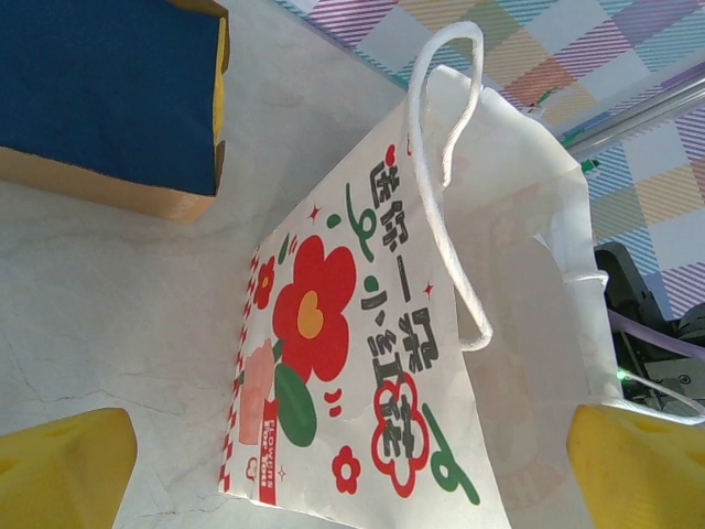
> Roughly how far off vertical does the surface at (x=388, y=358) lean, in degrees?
5 deg
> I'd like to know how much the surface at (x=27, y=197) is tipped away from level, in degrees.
0 deg
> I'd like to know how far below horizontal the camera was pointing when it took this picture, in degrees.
45 deg
